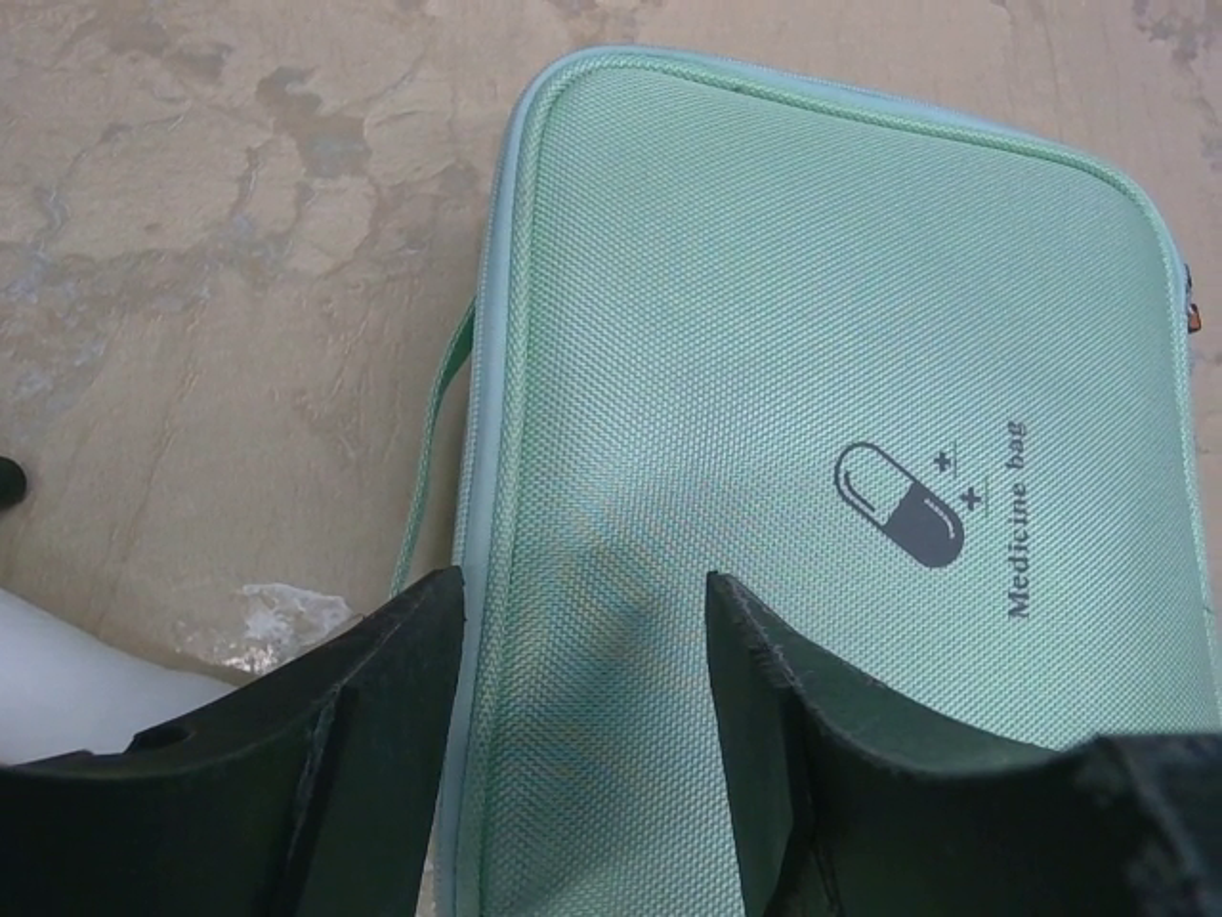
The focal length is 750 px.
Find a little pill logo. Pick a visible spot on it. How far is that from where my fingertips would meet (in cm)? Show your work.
Where the fingertips would meet: at (582, 587), depth ≈ 14.8 cm
Little pill logo: at (875, 486), depth ≈ 18.2 cm
Ahead = object depth − fingertip depth = 18.2 − 14.8 = 3.4 cm
Right of the fingertips ≈ 7.0 cm
Down from the fingertips ≈ -1.9 cm
Straight-line distance = √(ahead² + right² + down²) = √(3.4² + 7.0² + (-1.9)²) = 8.0 cm
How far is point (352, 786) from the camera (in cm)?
8.3
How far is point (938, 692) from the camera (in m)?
0.176
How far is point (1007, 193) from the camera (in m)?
0.222
